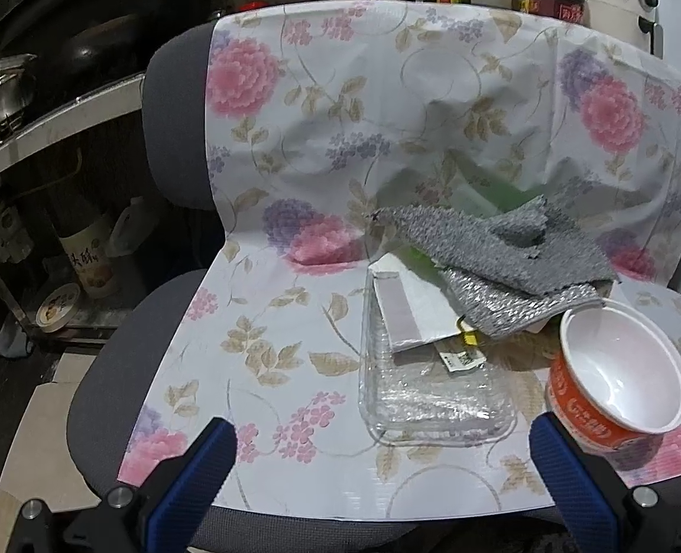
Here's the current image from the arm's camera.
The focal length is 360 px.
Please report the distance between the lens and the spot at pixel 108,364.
That's 37.2 cm.

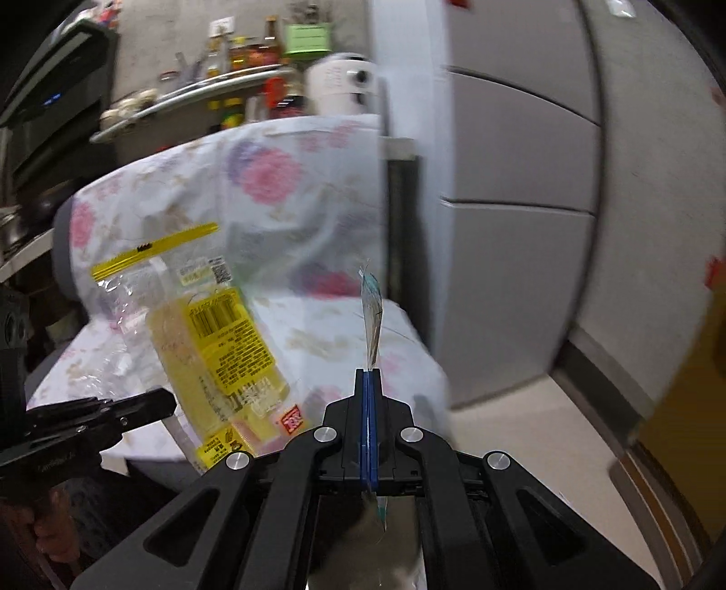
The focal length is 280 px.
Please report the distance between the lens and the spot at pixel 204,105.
That's 65.8 cm.

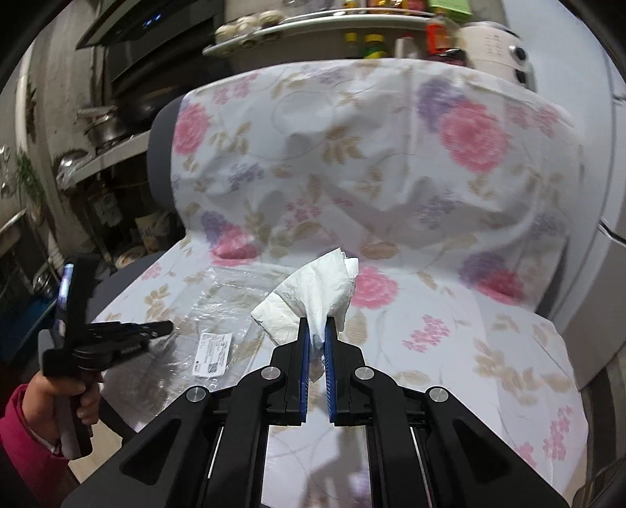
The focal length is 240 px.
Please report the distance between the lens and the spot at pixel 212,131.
That's 35.6 cm.

